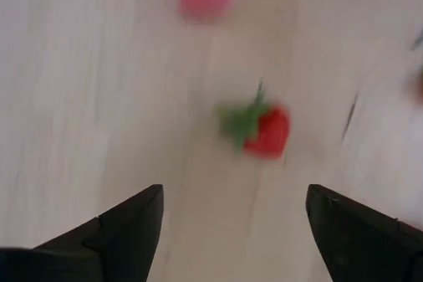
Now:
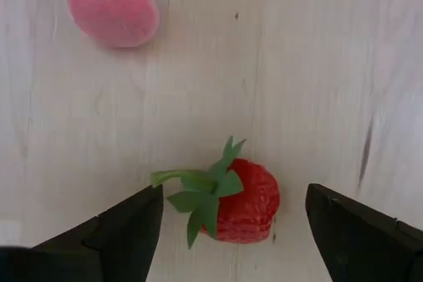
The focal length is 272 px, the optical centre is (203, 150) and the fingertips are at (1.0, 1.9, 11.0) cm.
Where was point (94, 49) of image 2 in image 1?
[177, 19]
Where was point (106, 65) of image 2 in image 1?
[184, 31]
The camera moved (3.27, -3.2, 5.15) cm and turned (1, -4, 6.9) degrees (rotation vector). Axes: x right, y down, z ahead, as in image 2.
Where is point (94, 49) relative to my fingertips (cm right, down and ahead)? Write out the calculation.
Match in image 1: (177, 19)
Lens distortion: small
Corrected for the turn = (177, 19) rotated by (-1, 4, -6.9) degrees = (181, 28)
Disparity in x = 181 - 94 = 87 px
Pixels from centre = 181 - 203 = -22 px
Depth = (focal length × move right - pixels from centre × move ahead) / disparity = (272 × 3.27 - (-22) × 5.15) / 87 = (889.44 - (-113.3)) / 87 = 1002.74 / 87 = 11.5 cm
Right of the camera = (x - centre x) × depth / focal length = (94 - 203) × 11.5 / 272 = -4.6 cm
Down from the camera = (y - centre y) × depth / focal length = (49 - 150) × 11.5 / 272 = -4.3 cm
Offset = (right, down, depth) - fingertips = (-4.6, -4.3, 11.5) - (1.0, 1.9, 11.0) = (-5.6, -6.2, 0.5) cm
Between the fingers? no
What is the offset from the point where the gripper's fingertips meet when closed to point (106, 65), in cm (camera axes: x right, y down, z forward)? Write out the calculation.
Match in image 1: (184, 31)
Lens distortion: small
Corrected for the turn = (184, 31) rotated by (-1, 4, -6.9) degrees = (189, 39)
Disparity in x = 189 - 106 = 83 px
Pixels from centre = 189 - 203 = -14 px
Depth = (focal length × move right - pixels from centre × move ahead) / disparity = (272 × 3.27 - (-14) × 5.15) / 83 = (889.44 - (-72.1)) / 83 = 961.54 / 83 = 11.6 cm
Right of the camera = (x - centre x) × depth / focal length = (106 - 203) × 11.6 / 272 = -4.1 cm
Down from the camera = (y - centre y) × depth / focal length = (65 - 150) × 11.6 / 272 = -3.6 cm
Offset = (right, down, depth) - fingertips = (-4.1, -3.6, 11.6) - (1.0, 1.9, 11.0) = (-5.1, -5.5, 0.6) cm
Between the fingers? no
